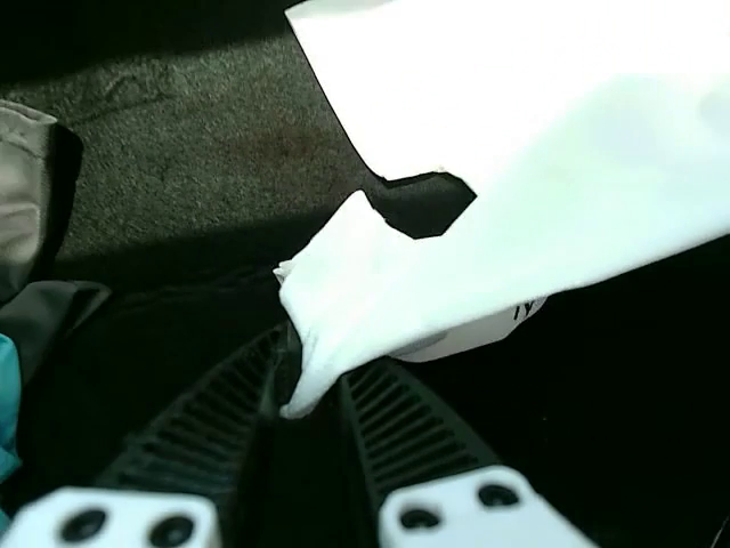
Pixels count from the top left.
Operator: Which object, point (461, 507) or point (213, 203), has more distance to the camera?
Robot: Point (213, 203).
Operator: Not the pixel distance, the real one: how far is point (56, 506) from point (102, 146)?
Robot: 0.226m.
Operator: Depth of point (180, 459) from the viewer?
Robot: 0.086m.
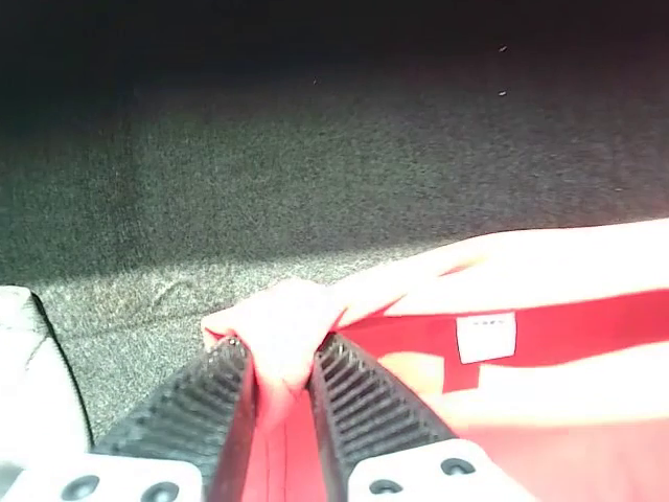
Operator: Not the pixel distance, the real one: how far is point (303, 67) from point (639, 124)?
Robot: 0.140m.
Operator: Depth of point (491, 483) from the viewer?
Robot: 0.071m.
